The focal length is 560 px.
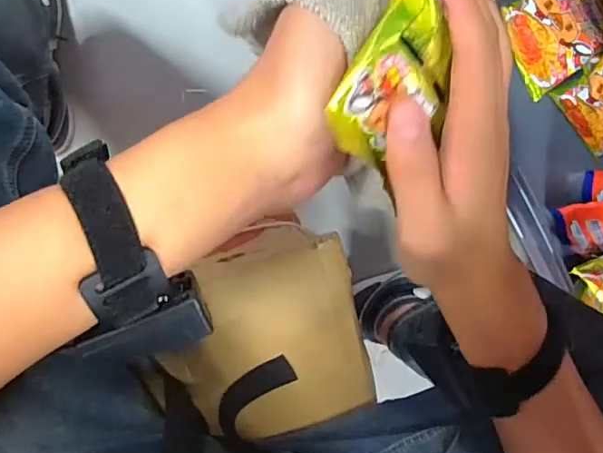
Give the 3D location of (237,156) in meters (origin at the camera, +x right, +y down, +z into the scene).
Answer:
(-0.025, -0.028, 0.216)

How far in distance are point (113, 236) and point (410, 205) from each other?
127 mm

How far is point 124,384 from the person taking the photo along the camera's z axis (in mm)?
387

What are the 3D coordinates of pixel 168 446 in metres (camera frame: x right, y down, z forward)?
(-0.103, 0.175, 0.408)

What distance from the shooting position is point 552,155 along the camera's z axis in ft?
2.27

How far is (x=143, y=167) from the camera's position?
217 mm

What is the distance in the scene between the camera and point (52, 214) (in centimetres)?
20.6

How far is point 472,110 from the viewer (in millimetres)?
235

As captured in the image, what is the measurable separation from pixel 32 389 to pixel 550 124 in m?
0.67

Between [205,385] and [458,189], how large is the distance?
34.2 centimetres

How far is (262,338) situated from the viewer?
0.51 meters

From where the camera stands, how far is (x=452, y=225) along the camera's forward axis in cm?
24.7

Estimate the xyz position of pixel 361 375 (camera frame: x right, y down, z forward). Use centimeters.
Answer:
(6.1, 14.8, 54.1)

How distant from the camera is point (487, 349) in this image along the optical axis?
0.932 ft

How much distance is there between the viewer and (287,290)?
0.50 m

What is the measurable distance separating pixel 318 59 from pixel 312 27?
0.01 metres
